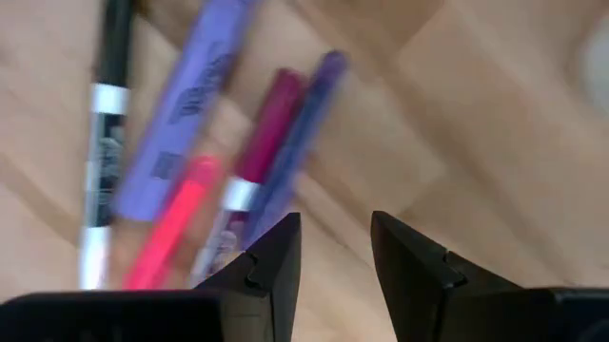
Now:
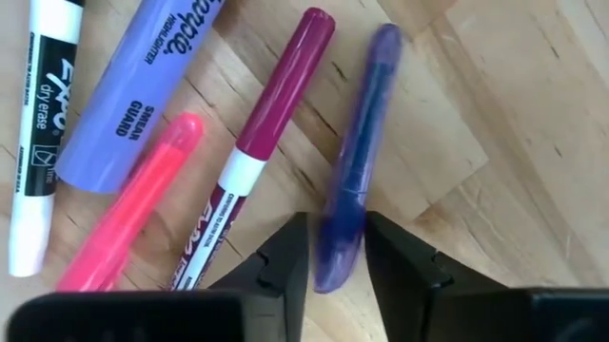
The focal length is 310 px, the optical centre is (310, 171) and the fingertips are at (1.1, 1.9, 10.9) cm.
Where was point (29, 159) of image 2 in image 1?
[93, 200]
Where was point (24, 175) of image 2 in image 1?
[89, 212]
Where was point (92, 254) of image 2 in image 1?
[142, 269]
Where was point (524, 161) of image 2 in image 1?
[477, 167]
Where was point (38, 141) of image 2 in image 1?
[99, 186]
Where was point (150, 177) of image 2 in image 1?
[179, 206]
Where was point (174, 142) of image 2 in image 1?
[195, 179]
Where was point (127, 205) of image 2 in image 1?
[163, 231]
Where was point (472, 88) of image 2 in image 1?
[422, 113]
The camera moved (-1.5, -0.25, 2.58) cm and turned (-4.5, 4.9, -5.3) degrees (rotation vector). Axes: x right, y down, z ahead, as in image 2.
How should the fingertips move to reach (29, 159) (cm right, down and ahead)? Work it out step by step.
In image 1: (93, 200)
Lens distortion: small
Without the rotation = (93, 200) rotated by (4.5, -4.9, 5.3) degrees = (51, 154)
Disparity in x = 51 − 29 = 22 px
Pixels from centre = 51 − 310 = -259 px
Depth = (focal length × move right − pixels from centre × move ahead) ÷ disparity = (310 × (-1.5) − (-259) × 2.58) ÷ 22 = (-465 − (-668.22)) ÷ 22 = 203.22 ÷ 22 = 9.2 cm
Right of the camera = (x − centre x) × depth ÷ focal length = (29 − 310) × 9.2 ÷ 310 = -8.3 cm
Down from the camera = (y − centre y) × depth ÷ focal length = (159 − 171) × 9.2 ÷ 310 = -0.4 cm
Offset = (right, down, depth) − fingertips = (-8.3, -0.4, 9.2) − (1.1, 1.9, 10.9) = (-9.4, -2.3, -1.7) cm
Between the fingers? no
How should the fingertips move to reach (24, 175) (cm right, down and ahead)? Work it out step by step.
In image 1: (89, 212)
Lens distortion: small
Without the rotation = (89, 212) rotated by (4.5, -4.9, 5.3) degrees = (46, 166)
Disparity in x = 46 − 24 = 22 px
Pixels from centre = 46 − 310 = -264 px
Depth = (focal length × move right − pixels from centre × move ahead) ÷ disparity = (310 × (-1.5) − (-264) × 2.58) ÷ 22 = (-465 − (-681.12)) ÷ 22 = 216.12 ÷ 22 = 9.8 cm
Right of the camera = (x − centre x) × depth ÷ focal length = (24 − 310) × 9.8 ÷ 310 = -9.0 cm
Down from the camera = (y − centre y) × depth ÷ focal length = (175 − 171) × 9.8 ÷ 310 = 0.1 cm
Offset = (right, down, depth) − fingertips = (-9.0, 0.1, 9.8) − (1.1, 1.9, 10.9) = (-10.1, -1.8, -1.1) cm
Between the fingers? no
